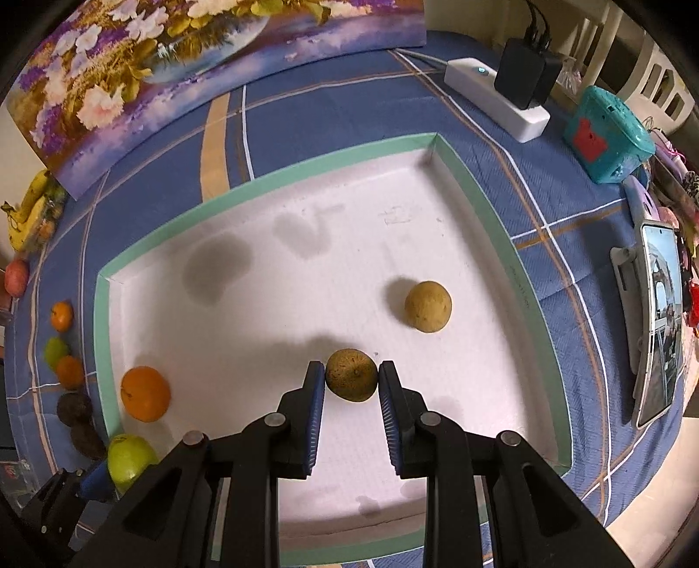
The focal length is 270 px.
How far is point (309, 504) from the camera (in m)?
0.13
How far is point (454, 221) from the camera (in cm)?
16.1
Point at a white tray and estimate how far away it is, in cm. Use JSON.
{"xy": [258, 282], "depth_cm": 16.4}
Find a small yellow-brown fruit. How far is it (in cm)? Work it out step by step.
Location: (428, 302)
Edges: (417, 328), (439, 284)
Size in pixels = √((439 - 417)² + (328 - 284)²) = 49 px
True size ≈ 2.5 cm
Distance from the camera = focal length · true size / size in pixels = 270 · 2.5 / 49 = 13.8 cm
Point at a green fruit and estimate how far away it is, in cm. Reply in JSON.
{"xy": [142, 456], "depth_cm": 12.2}
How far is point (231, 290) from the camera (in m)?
0.17
